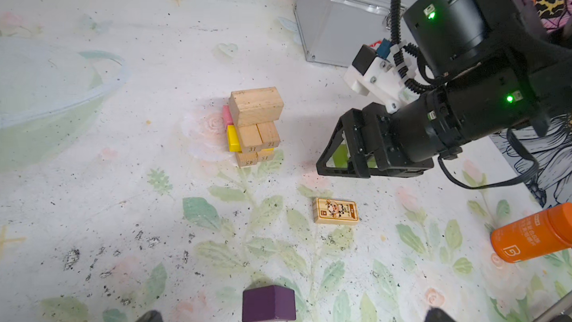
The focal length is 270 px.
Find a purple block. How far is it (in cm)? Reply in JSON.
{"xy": [268, 302], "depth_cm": 26.7}
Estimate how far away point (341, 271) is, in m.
0.333
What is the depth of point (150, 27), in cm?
43.2
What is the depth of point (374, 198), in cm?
40.3
